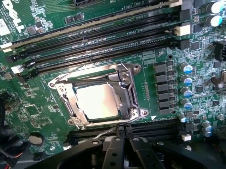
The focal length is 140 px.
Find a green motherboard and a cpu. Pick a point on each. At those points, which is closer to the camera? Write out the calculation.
Green motherboard: pixel (32, 113), depth: about 18.2 cm
Cpu: pixel (97, 100), depth: about 15.1 cm
Compare the depths: 15.1 < 18.2
Closer: cpu
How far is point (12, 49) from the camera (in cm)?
12.0
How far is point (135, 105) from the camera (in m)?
0.15
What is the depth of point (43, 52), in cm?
13.6
